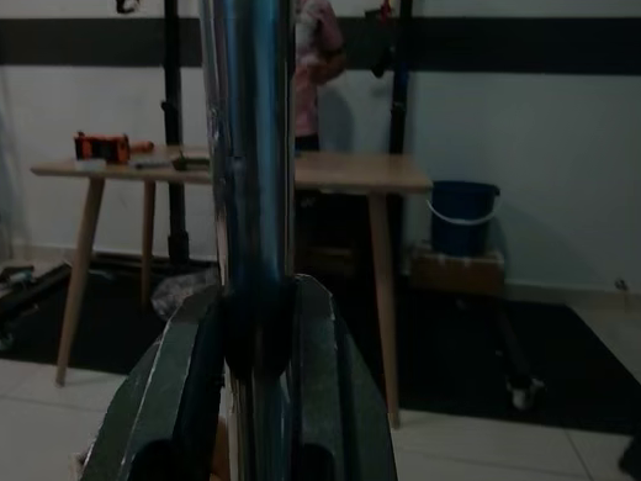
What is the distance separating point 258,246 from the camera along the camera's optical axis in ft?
0.310

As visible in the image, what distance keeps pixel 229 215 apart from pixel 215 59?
0.093 feet

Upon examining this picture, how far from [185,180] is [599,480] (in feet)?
4.105

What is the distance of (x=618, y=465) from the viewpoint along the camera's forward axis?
1.276 meters

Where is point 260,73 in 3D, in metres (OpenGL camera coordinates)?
(-0.011, 0.029, -0.087)

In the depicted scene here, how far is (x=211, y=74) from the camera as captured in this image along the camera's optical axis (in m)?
0.090

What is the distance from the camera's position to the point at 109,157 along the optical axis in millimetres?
1349

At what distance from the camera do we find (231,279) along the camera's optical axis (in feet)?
0.323

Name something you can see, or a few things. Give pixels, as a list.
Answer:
- blue bucket (460, 212)

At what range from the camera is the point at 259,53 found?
0.281 feet

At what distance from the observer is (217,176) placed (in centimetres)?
9.5

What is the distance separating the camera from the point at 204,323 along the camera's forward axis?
9.8 centimetres

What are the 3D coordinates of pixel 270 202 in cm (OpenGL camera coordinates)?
(-0.9, 0.7, -9.3)

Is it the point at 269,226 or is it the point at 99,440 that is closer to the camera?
the point at 99,440

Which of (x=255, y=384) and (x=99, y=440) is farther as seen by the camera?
(x=255, y=384)
